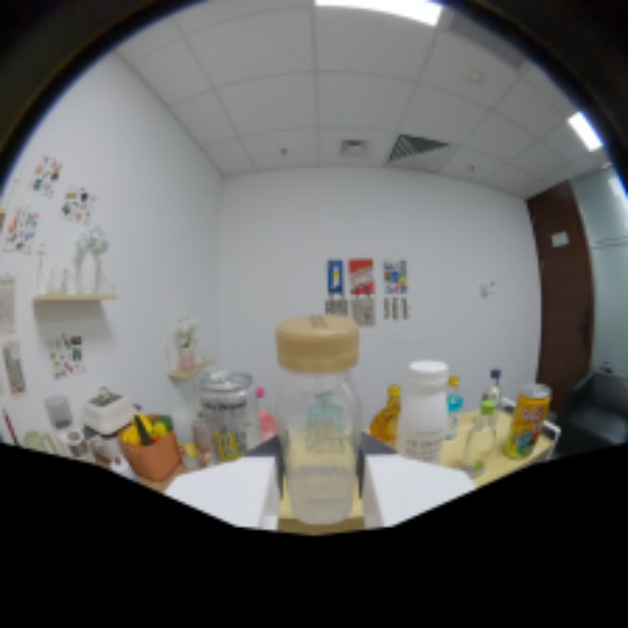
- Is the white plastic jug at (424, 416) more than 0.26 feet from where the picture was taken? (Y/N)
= Y
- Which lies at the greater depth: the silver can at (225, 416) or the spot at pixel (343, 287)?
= spot at pixel (343, 287)
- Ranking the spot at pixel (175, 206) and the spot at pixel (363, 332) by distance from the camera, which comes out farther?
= spot at pixel (363, 332)
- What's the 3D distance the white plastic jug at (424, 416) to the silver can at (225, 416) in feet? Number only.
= 0.6
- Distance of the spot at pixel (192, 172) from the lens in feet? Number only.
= 4.6
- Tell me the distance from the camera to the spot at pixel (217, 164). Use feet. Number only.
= 5.7
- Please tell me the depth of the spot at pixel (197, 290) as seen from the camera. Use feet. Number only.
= 5.5
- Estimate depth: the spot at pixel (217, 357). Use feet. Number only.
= 6.5
